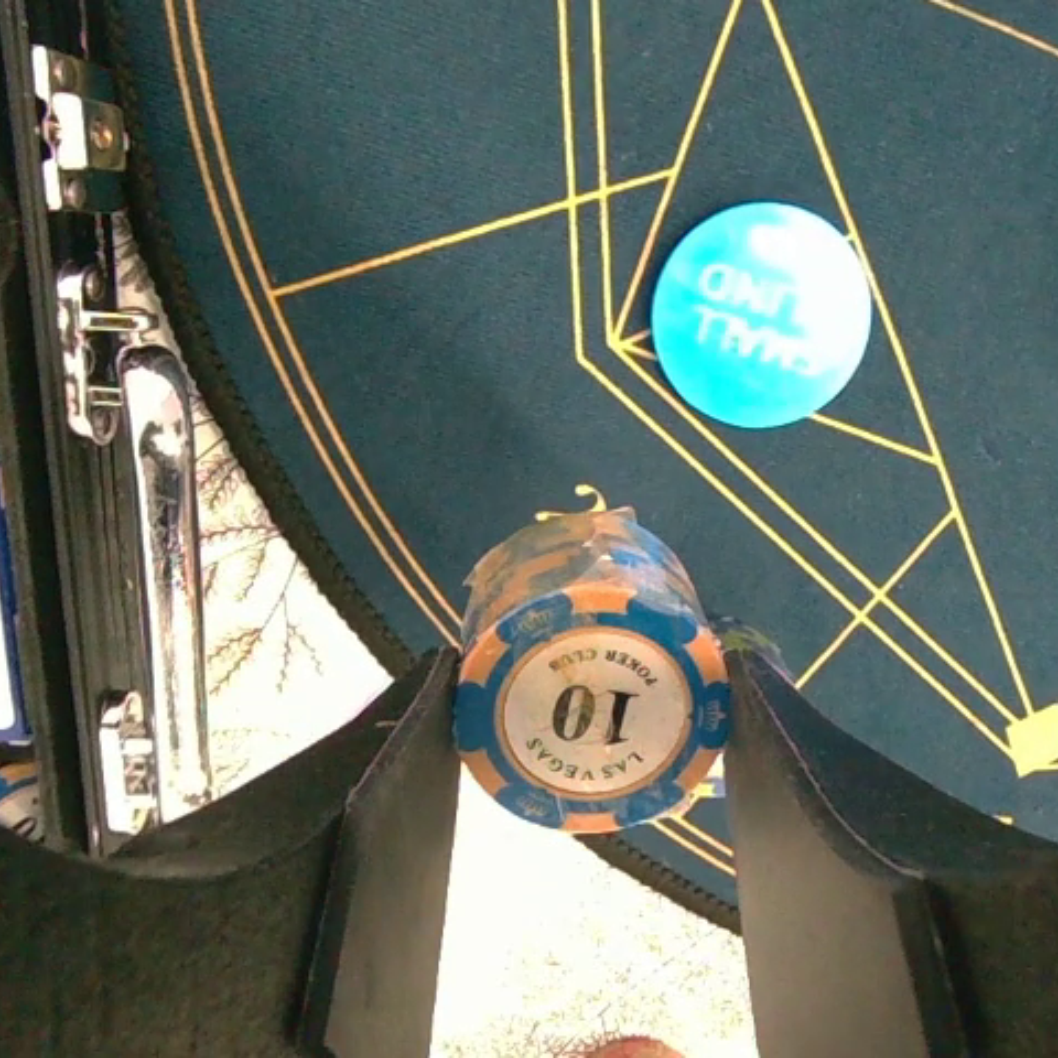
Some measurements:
Input: Estimate the blue disc at [763, 287]'s real width, not how big it looks in the image.
[A] 50 mm
[B] 26 mm
Output: A
Input: At what distance from the camera does the blue disc at [763, 287] appear?
[A] 391 mm
[B] 721 mm
[C] 212 mm
Output: C
